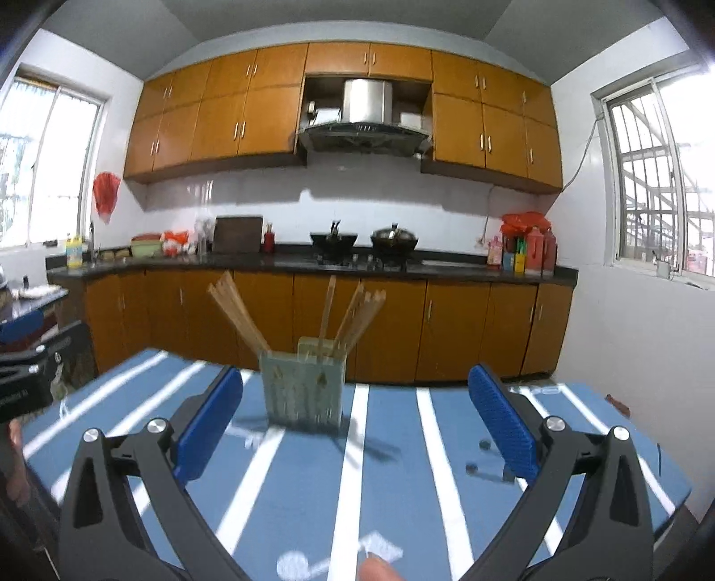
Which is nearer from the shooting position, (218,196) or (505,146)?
(505,146)

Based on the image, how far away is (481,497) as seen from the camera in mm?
265

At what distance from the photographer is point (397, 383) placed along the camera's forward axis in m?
1.673

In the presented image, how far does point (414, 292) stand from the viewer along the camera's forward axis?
1.539m

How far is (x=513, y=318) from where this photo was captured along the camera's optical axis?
1.563 m

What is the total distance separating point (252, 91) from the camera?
146.5 cm

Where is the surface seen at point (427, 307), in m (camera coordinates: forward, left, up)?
(1.556, -0.413, -0.094)

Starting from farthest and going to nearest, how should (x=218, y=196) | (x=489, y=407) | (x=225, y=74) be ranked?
(x=218, y=196)
(x=225, y=74)
(x=489, y=407)

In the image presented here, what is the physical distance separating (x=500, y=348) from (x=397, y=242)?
96.9cm

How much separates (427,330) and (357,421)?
121.0cm

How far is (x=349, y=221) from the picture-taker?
6.593 ft

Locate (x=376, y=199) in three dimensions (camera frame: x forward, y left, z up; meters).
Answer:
(1.979, -0.149, 0.688)

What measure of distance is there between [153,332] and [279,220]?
4.285 ft

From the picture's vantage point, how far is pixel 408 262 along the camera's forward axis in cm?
186.3

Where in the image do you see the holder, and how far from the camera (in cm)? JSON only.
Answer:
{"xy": [304, 389], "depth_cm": 39.4}

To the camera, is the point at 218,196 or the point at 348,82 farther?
the point at 218,196

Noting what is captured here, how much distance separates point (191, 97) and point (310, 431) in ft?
7.759

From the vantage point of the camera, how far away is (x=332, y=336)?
1593 mm
